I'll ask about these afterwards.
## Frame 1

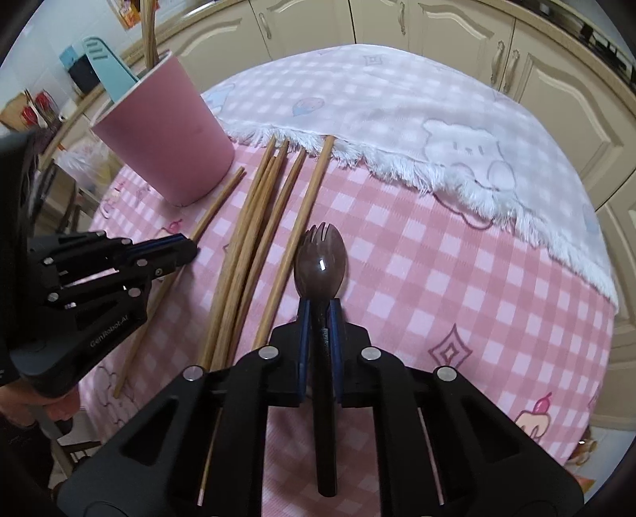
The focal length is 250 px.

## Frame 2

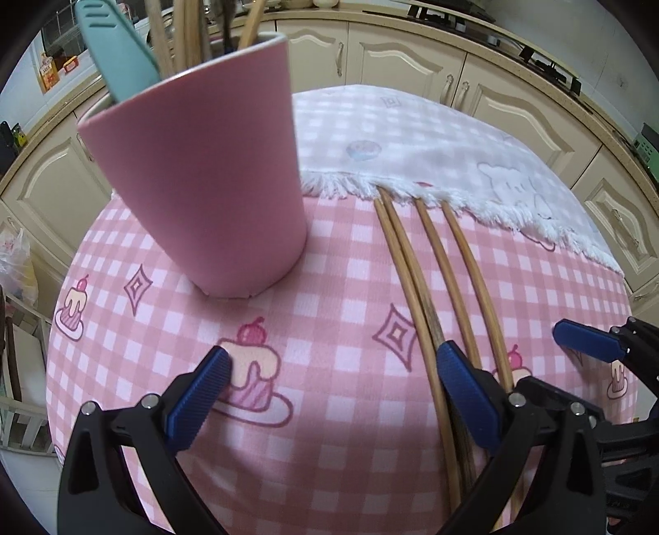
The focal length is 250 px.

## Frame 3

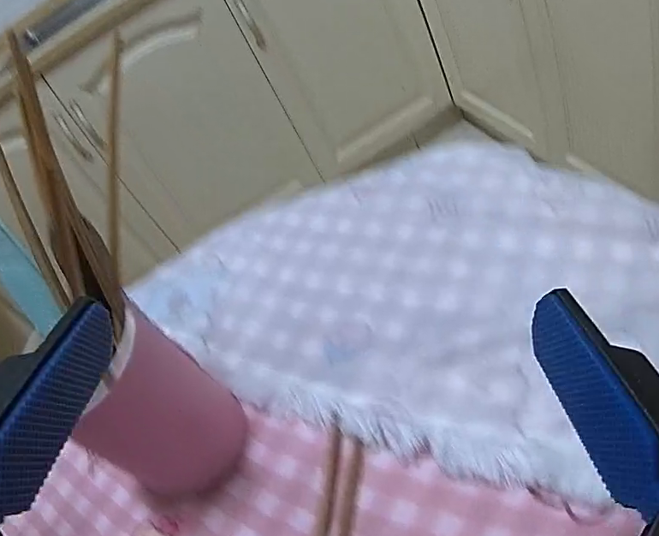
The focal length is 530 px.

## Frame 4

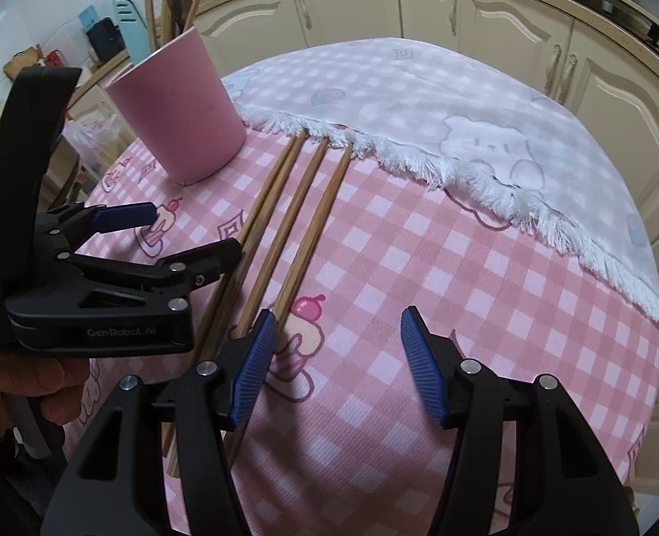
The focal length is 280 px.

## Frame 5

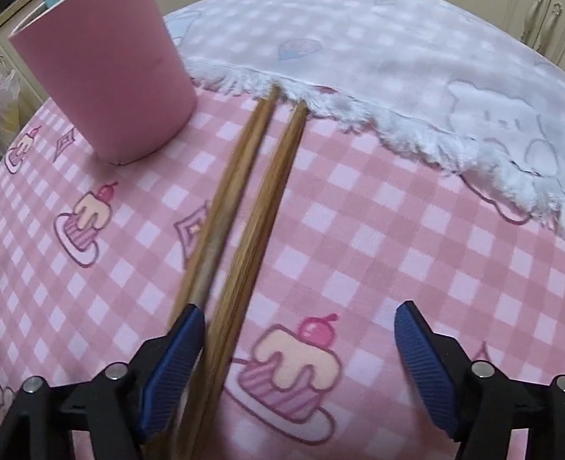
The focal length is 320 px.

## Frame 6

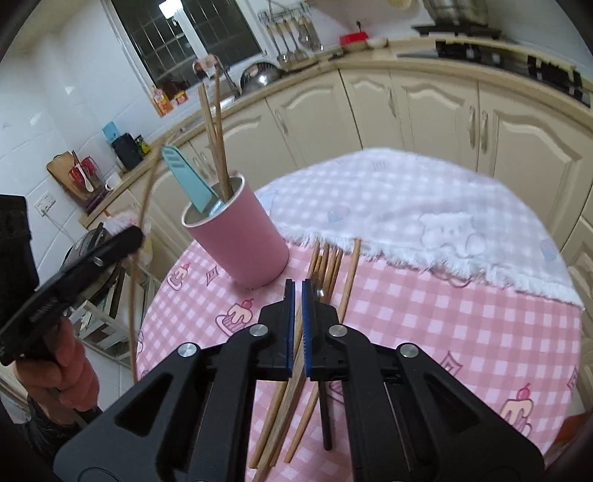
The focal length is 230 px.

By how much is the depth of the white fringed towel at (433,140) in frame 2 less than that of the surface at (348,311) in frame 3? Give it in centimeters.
13.8
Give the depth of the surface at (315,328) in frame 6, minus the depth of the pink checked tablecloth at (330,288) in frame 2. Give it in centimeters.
-5.1
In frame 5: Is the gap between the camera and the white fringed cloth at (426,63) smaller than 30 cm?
Yep
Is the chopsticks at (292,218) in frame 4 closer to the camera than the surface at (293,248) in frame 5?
Nope
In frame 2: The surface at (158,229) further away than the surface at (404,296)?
Nope
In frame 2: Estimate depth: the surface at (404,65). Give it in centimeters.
53.4
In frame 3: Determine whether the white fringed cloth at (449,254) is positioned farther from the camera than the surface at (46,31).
Nope
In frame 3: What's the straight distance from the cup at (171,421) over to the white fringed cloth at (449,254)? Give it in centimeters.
19.3
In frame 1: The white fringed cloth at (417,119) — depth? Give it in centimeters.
17.1
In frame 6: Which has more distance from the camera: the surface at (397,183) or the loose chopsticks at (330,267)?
surface at (397,183)
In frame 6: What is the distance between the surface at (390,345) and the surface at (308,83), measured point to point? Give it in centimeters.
120.0
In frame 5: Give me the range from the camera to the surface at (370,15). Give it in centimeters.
20.8
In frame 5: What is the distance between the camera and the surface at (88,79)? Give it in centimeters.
12.2
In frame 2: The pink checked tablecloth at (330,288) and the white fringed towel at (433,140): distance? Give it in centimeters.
17.6
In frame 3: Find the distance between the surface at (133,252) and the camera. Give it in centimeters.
131.8
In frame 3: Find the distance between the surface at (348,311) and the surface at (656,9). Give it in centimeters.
60.7
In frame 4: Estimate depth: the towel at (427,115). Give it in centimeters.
17.7
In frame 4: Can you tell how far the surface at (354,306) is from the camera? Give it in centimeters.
13.5
